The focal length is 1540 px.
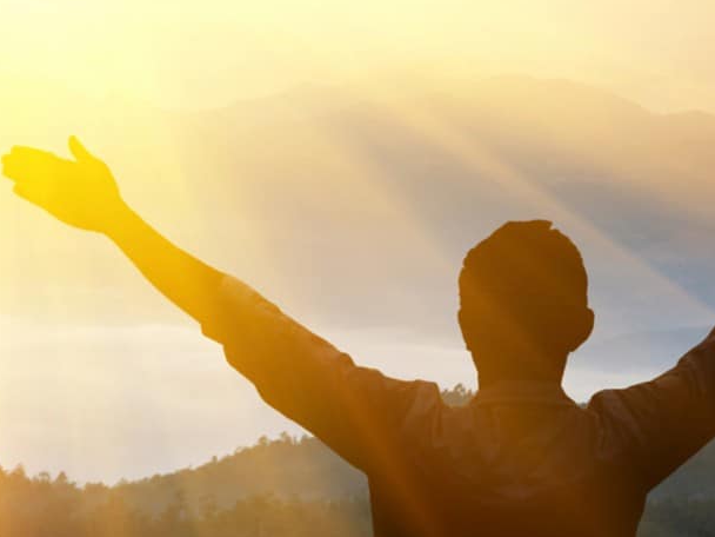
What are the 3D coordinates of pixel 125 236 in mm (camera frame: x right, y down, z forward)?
(-495, -69, 3256)

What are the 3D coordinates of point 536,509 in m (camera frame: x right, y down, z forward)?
(0.36, 0.49, 3.13)

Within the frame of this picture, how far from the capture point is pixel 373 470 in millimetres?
3157

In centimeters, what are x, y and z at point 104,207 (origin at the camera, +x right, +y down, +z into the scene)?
(-55, -13, 332)

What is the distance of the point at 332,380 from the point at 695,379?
76 cm

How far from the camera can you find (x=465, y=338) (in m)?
3.33

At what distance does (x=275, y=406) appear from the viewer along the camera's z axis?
3179mm

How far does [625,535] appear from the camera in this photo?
3.19m

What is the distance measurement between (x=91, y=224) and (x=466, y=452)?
95cm

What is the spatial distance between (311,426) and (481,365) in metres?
0.39

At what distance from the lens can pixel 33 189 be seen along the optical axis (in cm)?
338

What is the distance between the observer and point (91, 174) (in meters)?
3.36

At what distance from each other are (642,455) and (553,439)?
186 mm

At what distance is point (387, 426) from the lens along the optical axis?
313 cm

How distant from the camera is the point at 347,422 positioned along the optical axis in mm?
3141

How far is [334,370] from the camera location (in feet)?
10.2

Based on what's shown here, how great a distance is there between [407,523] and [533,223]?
686mm

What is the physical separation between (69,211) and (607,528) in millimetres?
1335
